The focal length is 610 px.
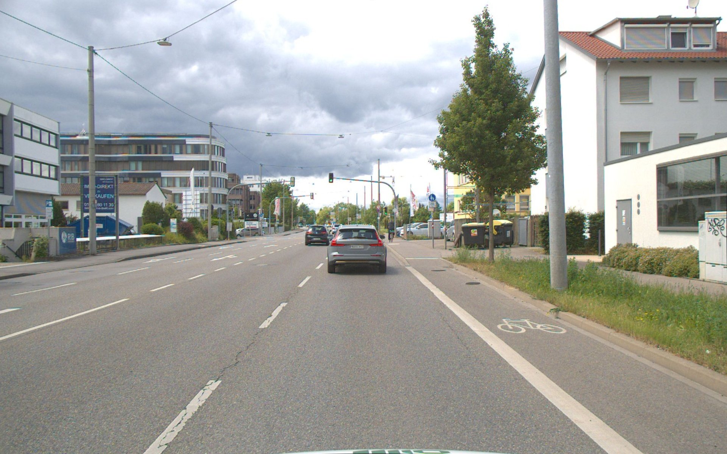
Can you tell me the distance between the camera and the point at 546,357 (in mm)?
7014

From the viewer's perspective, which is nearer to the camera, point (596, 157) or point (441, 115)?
point (441, 115)

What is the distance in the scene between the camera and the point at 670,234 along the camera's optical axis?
66.5 feet

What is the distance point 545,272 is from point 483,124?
7.35 m

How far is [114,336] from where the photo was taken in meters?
7.98

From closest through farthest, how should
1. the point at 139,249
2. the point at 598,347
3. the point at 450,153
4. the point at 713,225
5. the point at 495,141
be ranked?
the point at 598,347
the point at 713,225
the point at 495,141
the point at 450,153
the point at 139,249

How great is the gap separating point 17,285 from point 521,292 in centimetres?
1315

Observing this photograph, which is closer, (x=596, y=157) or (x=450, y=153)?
(x=450, y=153)

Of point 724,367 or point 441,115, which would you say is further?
point 441,115

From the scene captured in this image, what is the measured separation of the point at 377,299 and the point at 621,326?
17.1 feet

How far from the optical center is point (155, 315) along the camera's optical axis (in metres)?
9.85

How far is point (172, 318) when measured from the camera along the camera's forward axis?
953 centimetres

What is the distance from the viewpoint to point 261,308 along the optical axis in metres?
10.7

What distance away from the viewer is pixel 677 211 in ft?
69.2

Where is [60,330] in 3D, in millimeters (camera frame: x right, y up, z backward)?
(-4197, -1388, -8302)

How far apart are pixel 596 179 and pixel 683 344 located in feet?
85.0

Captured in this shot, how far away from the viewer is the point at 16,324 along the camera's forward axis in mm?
8881

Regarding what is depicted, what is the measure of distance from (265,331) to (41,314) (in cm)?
433

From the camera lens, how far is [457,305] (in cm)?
1129

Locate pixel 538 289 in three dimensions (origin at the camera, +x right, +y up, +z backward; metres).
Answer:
(3.41, -1.27, -12.32)

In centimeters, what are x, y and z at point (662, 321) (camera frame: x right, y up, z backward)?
(394, -126, -823)

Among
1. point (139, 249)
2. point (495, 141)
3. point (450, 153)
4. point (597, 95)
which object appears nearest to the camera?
point (495, 141)

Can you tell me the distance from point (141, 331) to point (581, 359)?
5.67 m
